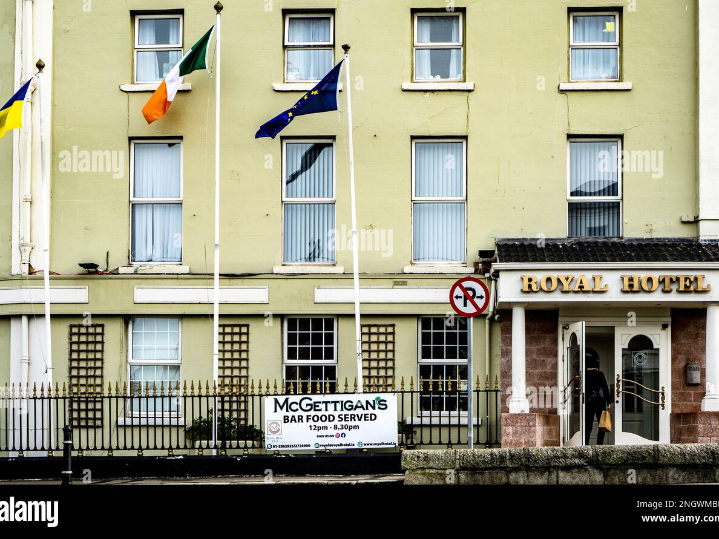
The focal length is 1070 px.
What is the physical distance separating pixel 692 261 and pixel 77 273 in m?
11.6

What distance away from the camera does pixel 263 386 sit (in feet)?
69.1

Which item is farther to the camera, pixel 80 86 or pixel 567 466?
pixel 80 86

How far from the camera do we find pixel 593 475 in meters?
15.0

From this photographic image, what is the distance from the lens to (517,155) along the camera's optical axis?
2095 cm

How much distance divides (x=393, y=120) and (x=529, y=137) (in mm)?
2692

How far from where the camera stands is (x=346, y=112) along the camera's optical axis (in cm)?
2109

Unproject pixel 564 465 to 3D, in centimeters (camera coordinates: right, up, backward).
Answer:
(289, -275, -1507)

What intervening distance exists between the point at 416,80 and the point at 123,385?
8171mm

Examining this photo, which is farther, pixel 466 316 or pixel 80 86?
pixel 80 86

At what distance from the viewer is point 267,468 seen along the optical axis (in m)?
18.0

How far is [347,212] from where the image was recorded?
21110 millimetres

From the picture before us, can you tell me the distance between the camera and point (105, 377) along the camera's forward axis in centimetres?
2099

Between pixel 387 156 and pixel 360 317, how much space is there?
10.5ft

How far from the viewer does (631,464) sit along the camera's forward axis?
48.9ft

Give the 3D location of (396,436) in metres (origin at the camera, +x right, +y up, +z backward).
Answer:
(0.63, -2.81, -18.03)

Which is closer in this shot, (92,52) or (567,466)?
(567,466)

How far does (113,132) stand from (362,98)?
498cm

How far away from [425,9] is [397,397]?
25.0ft

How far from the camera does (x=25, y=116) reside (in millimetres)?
21129

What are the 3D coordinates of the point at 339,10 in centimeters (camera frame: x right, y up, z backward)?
(-39, 512, -2120)
